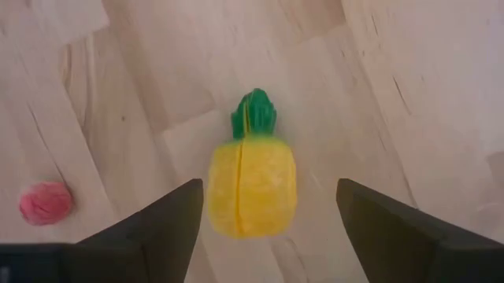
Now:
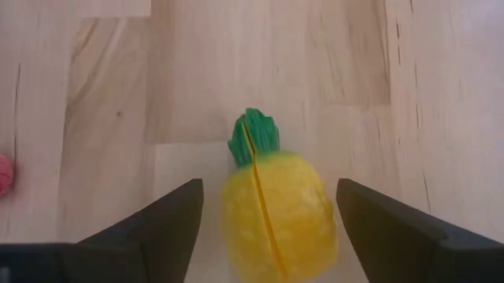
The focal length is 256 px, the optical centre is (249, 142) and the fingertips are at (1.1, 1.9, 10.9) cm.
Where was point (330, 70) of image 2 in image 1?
[282, 10]
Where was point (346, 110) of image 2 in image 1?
[308, 42]
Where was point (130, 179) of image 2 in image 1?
[155, 167]
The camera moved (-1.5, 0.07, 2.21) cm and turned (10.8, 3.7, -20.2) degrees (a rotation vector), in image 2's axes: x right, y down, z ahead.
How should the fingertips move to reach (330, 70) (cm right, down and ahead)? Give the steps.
In image 1: (282, 10)
Lens distortion: small
With the camera's turn undone = (282, 10) rotated by (-10.8, -3.7, 20.2) degrees = (296, 81)
Shift in x = 296 − 330 = -34 px
Pixels from centre = 296 − 249 = 47 px
Depth = (focal length × move right − pixels from centre × move ahead) / shift = (256 × (-1.5) − 47 × 2.21) / (-34) = (-384 − 103.87) / (-34) = -487.87 / (-34) = 14.3 cm
Right of the camera = (x − centre x) × depth / focal length = (330 − 249) × 14.3 / 256 = 4.5 cm
Down from the camera = (y − centre y) × depth / focal length = (70 − 142) × 14.3 / 256 = -4.0 cm
From the fingertips = (right, down, depth) − fingertips = (4.5, -4.0, 14.3) − (1.1, 1.9, 10.9) = (3.4, -5.9, 3.4) cm
Between the fingers? no
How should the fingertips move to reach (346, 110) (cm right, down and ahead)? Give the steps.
In image 1: (308, 42)
Lens distortion: small
With the camera's turn undone = (308, 42) rotated by (-10.8, -3.7, 20.2) degrees = (310, 116)
Shift in x = 310 − 346 = -36 px
Pixels from centre = 310 − 249 = 61 px
Depth = (focal length × move right − pixels from centre × move ahead) / shift = (256 × (-1.5) − 61 × 2.21) / (-36) = (-384 − 134.81) / (-36) = -518.81 / (-36) = 14.4 cm
Right of the camera = (x − centre x) × depth / focal length = (346 − 249) × 14.4 / 256 = 5.5 cm
Down from the camera = (y − centre y) × depth / focal length = (110 − 142) × 14.4 / 256 = -1.8 cm
From the fingertips = (right, down, depth) − fingertips = (5.5, -1.8, 14.4) − (1.1, 1.9, 10.9) = (4.4, -3.7, 3.5) cm
Between the fingers? no
